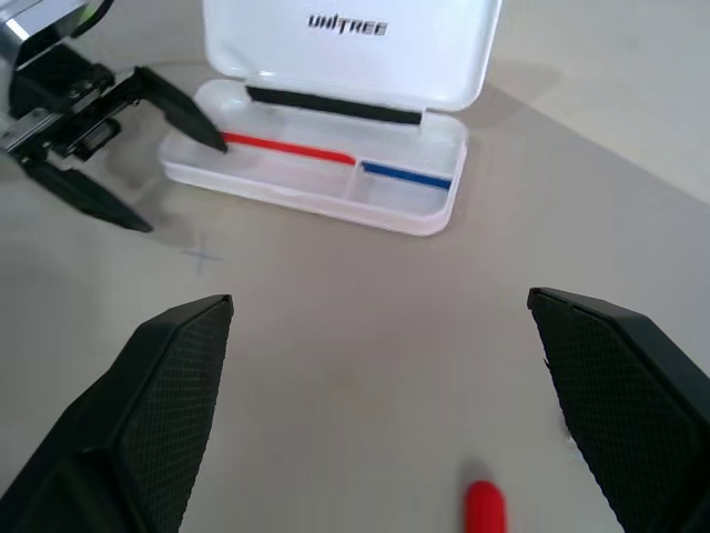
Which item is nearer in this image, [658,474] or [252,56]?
[658,474]

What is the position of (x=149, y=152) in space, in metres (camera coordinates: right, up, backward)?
(-0.141, 0.082, -0.311)

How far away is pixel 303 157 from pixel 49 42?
0.156m

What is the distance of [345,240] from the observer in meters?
0.262

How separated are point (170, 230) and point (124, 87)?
0.314 ft

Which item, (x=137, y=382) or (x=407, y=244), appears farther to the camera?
(x=407, y=244)

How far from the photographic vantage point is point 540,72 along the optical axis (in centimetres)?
32.5

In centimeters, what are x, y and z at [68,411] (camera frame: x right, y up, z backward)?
(-3.9, -2.0, -6.0)

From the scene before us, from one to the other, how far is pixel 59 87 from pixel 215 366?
234 mm

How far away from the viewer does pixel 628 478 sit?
67 mm

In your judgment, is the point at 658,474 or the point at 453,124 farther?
the point at 453,124

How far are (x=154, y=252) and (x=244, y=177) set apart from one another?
0.247ft

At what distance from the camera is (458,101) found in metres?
0.293

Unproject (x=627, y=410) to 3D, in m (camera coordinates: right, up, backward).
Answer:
(0.044, -0.023, -0.068)

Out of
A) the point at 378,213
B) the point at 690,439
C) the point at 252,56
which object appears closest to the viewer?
the point at 690,439

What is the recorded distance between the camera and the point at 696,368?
0.211 feet

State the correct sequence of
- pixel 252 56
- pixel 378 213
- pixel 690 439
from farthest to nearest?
pixel 252 56 → pixel 378 213 → pixel 690 439

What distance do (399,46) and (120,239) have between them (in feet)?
0.726

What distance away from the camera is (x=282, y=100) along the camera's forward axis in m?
0.322

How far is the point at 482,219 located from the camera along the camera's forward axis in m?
0.266

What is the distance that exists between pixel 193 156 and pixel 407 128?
15.0 cm

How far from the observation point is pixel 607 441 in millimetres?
72

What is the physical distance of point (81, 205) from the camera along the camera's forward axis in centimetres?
25.1
